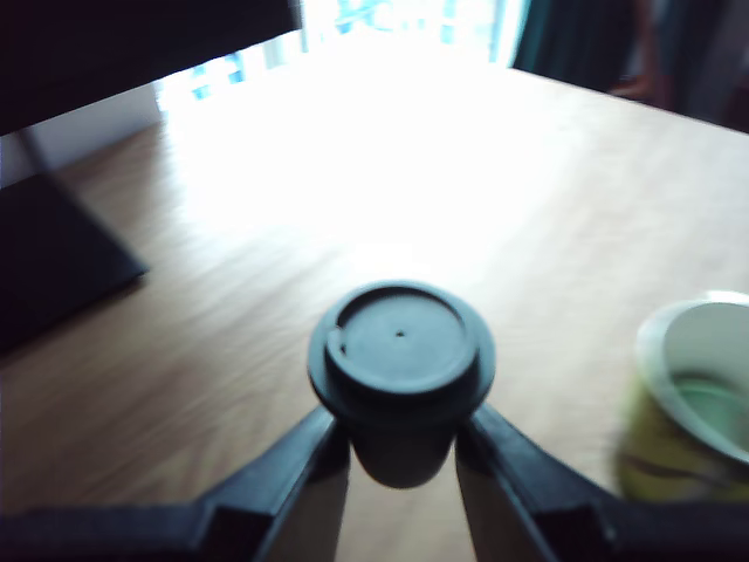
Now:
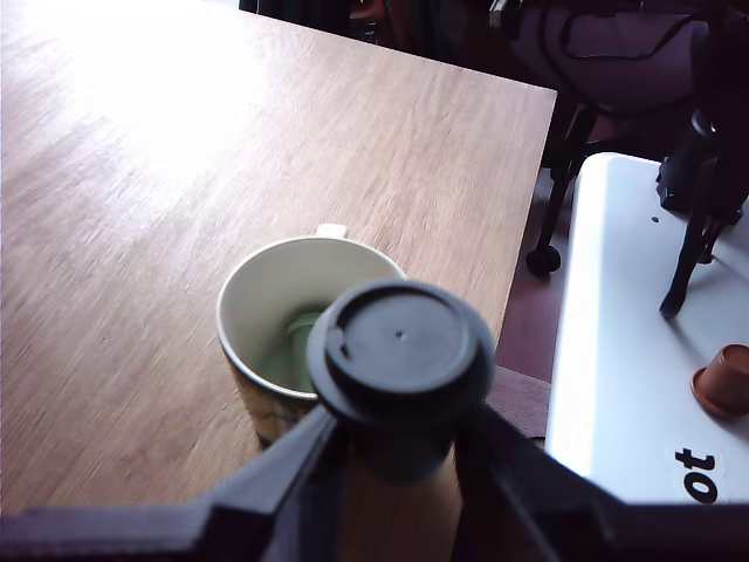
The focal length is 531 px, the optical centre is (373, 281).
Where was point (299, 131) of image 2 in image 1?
[603, 194]
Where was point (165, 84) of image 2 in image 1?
[473, 143]
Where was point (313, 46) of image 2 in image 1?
[609, 114]
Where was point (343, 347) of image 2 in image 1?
moved
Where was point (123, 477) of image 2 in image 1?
hidden
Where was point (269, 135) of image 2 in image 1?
[574, 195]
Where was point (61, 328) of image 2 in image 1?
hidden
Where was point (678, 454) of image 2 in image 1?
out of view
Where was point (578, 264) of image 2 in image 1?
out of view
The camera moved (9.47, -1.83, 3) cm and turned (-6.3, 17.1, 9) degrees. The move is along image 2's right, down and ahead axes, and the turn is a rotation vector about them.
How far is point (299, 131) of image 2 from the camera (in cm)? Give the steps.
Same point in image 1: (603, 194)
Lens distortion: small
Without the rotation = (603, 194) rotated by (6.3, -17.1, -9) degrees = (416, 120)
Shift in x = 416 - 299 = 117 px
Pixels from centre = 416 - 373 = 43 px
Depth = (focal length · move right - pixels from centre · move ahead) / shift = (531 · 9.47 - 43 · 3) / 117 = (5028.57 - 129) / 117 = 4899.57 / 117 = 41.9 cm
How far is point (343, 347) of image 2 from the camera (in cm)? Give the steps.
Same point in image 1: it moved, so can't triangulate
Estimated depth ≈ 9.6 cm
